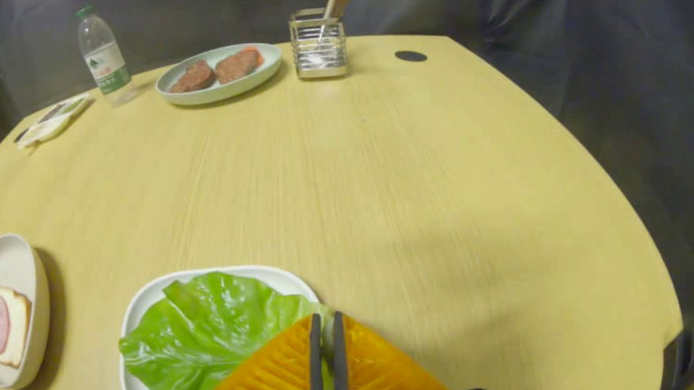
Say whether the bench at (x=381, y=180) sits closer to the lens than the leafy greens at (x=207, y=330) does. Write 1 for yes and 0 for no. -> 0
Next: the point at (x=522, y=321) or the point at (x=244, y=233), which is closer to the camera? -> the point at (x=522, y=321)
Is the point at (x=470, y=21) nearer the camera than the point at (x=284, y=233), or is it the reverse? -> the point at (x=284, y=233)
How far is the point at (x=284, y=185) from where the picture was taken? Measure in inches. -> approx. 11.3 in
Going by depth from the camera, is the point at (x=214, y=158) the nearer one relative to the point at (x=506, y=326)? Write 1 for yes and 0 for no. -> 0
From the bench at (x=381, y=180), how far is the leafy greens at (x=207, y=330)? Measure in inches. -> approx. 8.3 in
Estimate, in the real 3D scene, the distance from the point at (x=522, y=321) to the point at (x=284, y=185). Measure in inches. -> approx. 9.7 in
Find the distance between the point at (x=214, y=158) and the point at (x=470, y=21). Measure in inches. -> approx. 29.9 in
